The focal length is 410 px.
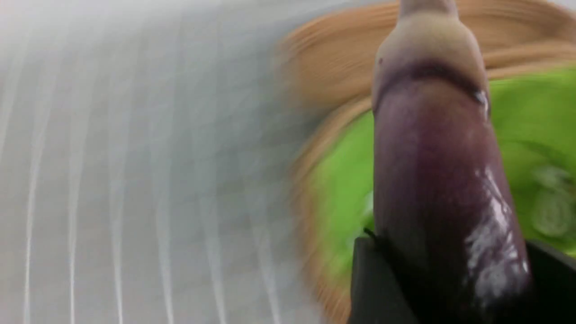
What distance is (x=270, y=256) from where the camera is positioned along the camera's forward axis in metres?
0.388

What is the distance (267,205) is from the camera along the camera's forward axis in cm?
41.2

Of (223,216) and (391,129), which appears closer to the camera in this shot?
(391,129)

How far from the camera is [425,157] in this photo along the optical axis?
0.305 feet

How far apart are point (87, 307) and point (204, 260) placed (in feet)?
0.392

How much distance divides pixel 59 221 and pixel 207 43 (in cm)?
27.3

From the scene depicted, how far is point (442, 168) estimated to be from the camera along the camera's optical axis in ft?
0.299

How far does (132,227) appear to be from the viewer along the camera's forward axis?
42.2 centimetres

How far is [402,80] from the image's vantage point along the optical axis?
0.105 meters

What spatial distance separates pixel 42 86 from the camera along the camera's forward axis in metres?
0.512

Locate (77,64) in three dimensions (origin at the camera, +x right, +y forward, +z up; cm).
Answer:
(-27.2, 52.0, 13.1)

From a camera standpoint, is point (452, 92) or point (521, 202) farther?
point (521, 202)

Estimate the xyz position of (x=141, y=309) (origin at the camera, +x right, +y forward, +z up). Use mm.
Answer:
(-139, 381, -133)

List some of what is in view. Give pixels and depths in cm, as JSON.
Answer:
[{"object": "eggplant", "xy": [436, 180], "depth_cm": 9.1}]

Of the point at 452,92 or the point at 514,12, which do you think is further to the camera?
the point at 514,12

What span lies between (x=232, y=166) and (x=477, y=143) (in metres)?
0.360

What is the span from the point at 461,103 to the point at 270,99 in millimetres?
385

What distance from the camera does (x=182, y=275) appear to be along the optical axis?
0.391m
